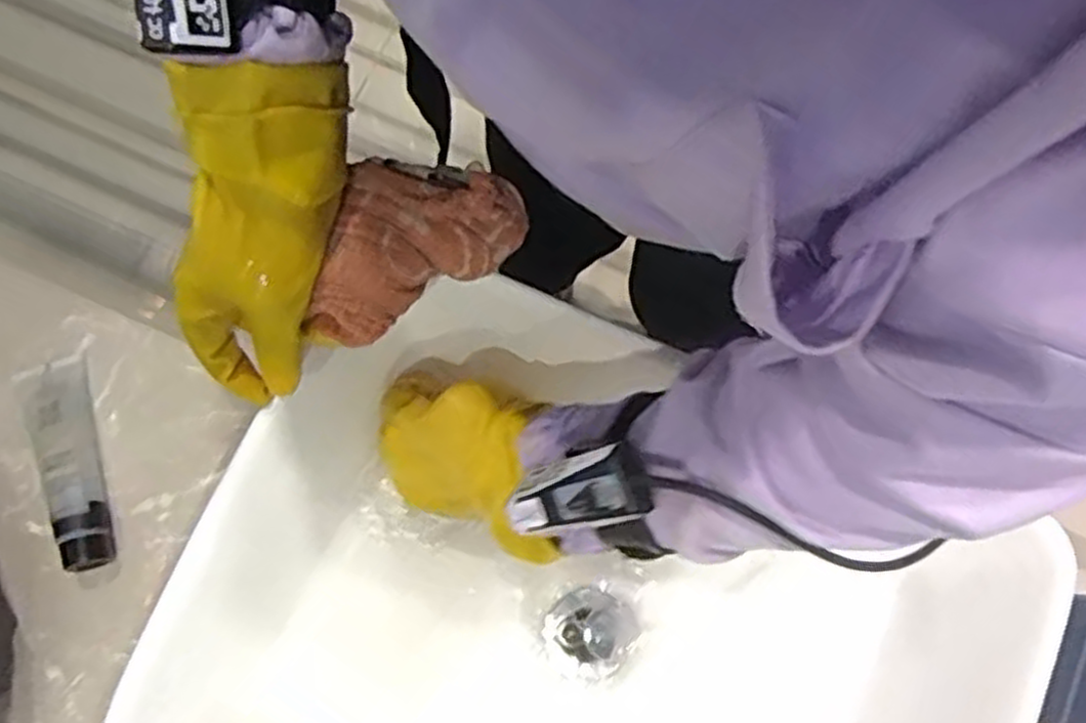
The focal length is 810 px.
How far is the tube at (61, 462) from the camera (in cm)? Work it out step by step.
Edge pixels: (52, 360), (87, 571)
Real size: about 13.9 cm
Size in pixels = sqrt((87 - 52)^2 + (571 - 360)^2) = 214 px
Distance from the camera = focal length * real size / size in pixels = 810 * 13.9 / 214 = 52.6 cm
